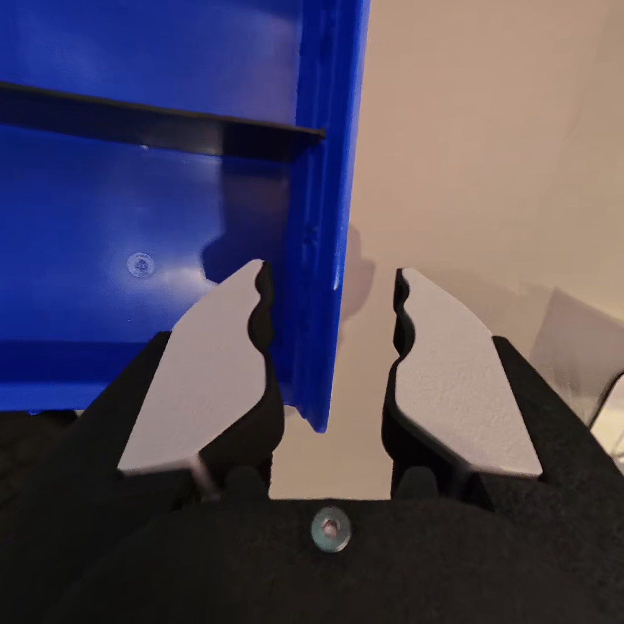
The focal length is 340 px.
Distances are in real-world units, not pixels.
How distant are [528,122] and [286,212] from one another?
0.200 metres

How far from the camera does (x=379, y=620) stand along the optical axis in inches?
1.67

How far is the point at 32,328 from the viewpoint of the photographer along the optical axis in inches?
8.76

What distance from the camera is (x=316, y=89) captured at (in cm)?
16.9

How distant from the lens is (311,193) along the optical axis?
0.175 m

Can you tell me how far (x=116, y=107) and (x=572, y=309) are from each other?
0.392m

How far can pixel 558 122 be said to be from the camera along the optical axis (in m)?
0.243

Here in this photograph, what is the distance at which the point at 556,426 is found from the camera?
6.6cm

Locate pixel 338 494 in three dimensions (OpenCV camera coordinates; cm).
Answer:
(2.5, 15.2, 29.4)

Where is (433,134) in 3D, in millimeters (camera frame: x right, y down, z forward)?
(90, -131, 232)

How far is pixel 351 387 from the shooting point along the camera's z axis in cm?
27.2

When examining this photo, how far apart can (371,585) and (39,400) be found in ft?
0.665

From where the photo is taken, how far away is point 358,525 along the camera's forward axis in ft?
0.166

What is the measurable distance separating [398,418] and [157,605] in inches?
1.83

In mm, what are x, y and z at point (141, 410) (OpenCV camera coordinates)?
(-34, 19, 73)

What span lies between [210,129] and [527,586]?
0.188 metres

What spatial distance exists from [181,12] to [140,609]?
264mm

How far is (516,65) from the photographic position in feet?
0.749
